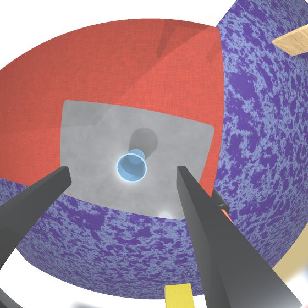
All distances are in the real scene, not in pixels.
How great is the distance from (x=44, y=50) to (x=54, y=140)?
374 mm

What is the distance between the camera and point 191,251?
151.0cm

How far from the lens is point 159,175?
1.396ft

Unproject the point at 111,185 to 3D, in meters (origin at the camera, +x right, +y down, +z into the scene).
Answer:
(-0.142, 0.105, 0.436)

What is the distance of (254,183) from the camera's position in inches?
48.11

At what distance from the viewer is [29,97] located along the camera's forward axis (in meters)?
0.345

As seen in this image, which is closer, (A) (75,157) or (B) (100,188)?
(A) (75,157)

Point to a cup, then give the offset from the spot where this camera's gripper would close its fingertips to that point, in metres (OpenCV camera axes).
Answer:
[132,166], offset (-0.035, 0.018, 0.289)

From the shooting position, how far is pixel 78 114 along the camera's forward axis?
1.221ft

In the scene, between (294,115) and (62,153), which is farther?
(294,115)

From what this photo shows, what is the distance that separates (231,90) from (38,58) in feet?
4.389

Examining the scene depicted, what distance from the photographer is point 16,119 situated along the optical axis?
365mm

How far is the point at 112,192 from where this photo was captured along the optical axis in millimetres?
444

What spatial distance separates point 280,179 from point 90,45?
7.166ft

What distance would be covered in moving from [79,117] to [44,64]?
0.947 ft

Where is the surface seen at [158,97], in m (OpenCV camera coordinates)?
(0.012, -0.160, 0.363)

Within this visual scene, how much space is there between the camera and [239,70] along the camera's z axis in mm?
917

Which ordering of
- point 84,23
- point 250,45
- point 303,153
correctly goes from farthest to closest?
point 303,153 > point 250,45 > point 84,23
